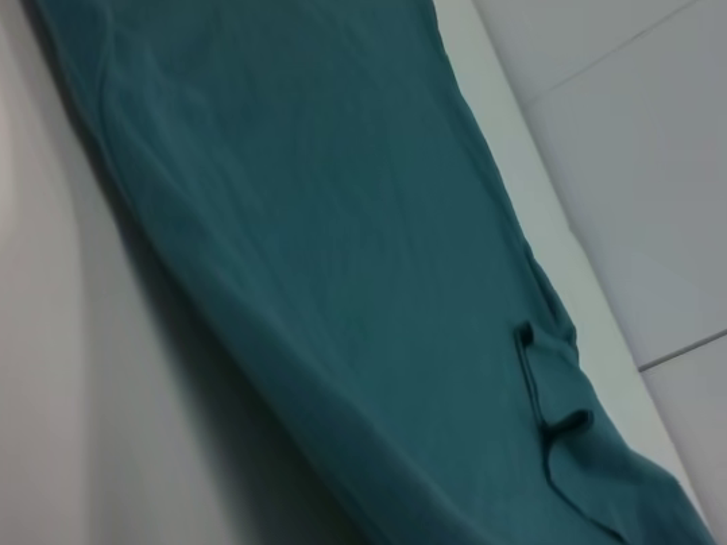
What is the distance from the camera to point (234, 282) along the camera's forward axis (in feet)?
0.99

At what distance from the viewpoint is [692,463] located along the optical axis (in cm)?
89.9

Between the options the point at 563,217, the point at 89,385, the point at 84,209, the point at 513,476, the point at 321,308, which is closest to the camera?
the point at 89,385

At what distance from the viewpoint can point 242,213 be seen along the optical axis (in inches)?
13.38

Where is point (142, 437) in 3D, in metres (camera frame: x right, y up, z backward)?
(-0.065, -0.049, -0.242)

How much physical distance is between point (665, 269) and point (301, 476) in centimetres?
76.5

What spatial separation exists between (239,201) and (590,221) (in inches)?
29.83

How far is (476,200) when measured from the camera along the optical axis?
2.158 feet

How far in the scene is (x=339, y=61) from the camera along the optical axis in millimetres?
540

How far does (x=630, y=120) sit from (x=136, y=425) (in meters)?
0.91

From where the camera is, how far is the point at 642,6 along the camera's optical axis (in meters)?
1.05

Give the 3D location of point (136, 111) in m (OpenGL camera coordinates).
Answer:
(-0.084, 0.060, -0.309)

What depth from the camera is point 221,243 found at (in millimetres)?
311

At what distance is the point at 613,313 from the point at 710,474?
20.7 centimetres

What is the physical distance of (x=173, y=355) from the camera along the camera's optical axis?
27.1 cm

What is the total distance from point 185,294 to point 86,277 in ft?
0.14

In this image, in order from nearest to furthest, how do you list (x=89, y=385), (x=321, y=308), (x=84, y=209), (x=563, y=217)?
(x=89, y=385) < (x=84, y=209) < (x=321, y=308) < (x=563, y=217)

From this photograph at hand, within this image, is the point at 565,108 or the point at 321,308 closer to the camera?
the point at 321,308

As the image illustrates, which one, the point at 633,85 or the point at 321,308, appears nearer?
the point at 321,308

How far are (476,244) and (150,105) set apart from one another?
1.072ft

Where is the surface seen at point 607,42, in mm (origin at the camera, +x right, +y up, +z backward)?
(311, 294, -1066)

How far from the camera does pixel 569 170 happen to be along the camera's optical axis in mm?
1053

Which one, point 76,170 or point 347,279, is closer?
point 76,170
